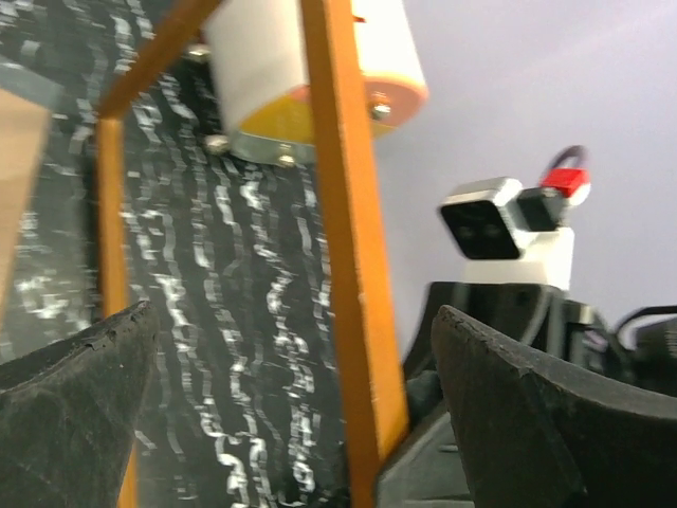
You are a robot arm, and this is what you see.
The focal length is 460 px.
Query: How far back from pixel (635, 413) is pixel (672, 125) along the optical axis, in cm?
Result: About 53.4 cm
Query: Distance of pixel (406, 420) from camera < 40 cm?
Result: Yes
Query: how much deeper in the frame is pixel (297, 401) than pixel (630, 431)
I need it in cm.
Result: About 55.0 cm
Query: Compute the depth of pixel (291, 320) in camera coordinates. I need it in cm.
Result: About 63.7 cm
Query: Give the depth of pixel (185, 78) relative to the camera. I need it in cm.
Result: About 58.0 cm
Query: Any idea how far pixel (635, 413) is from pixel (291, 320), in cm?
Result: About 58.6 cm
